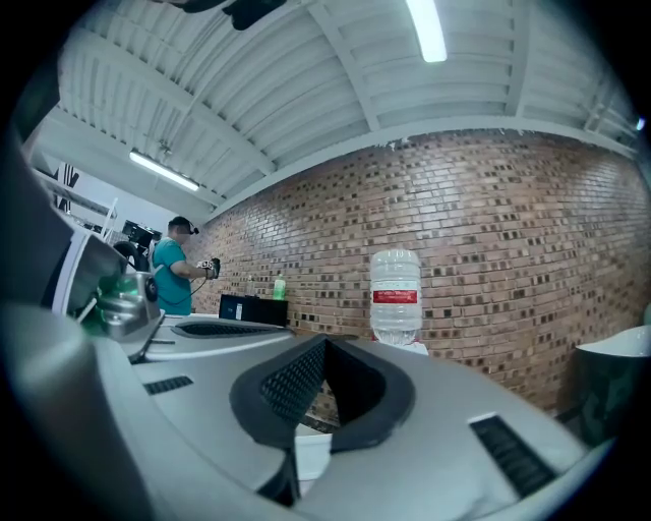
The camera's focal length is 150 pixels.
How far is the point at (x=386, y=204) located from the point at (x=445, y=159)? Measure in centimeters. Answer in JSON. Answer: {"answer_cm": 63.1}
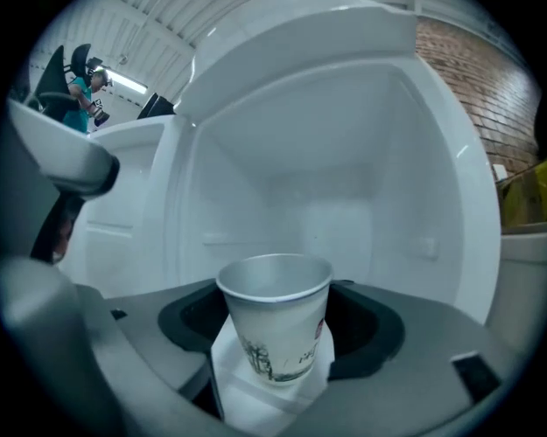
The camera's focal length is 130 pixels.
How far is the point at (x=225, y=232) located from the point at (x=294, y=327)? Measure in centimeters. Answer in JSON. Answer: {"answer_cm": 16.8}
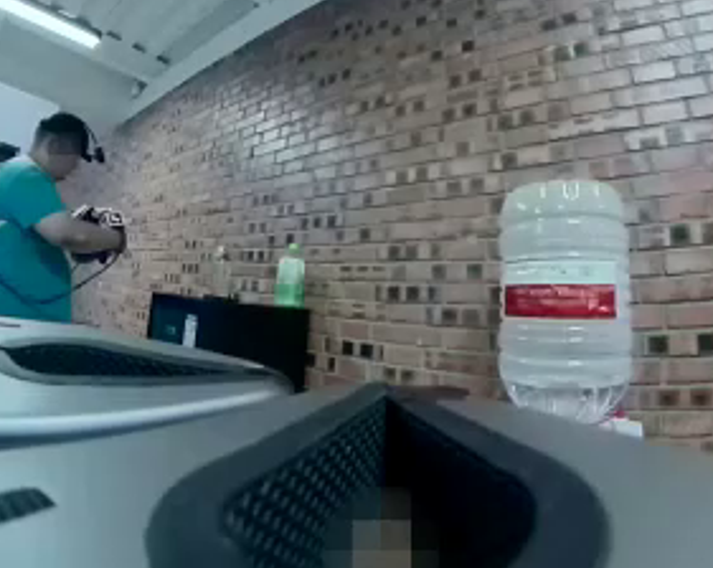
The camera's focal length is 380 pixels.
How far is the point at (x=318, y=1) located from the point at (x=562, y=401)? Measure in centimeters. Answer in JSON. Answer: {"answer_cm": 185.6}
